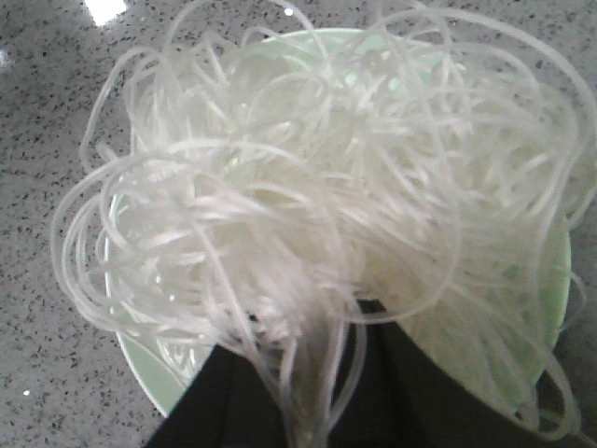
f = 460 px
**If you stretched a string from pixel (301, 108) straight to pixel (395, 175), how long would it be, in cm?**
5 cm.

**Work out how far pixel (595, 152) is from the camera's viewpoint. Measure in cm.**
19 cm.

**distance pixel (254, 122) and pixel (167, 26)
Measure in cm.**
10 cm.

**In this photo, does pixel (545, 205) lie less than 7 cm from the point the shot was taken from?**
No.

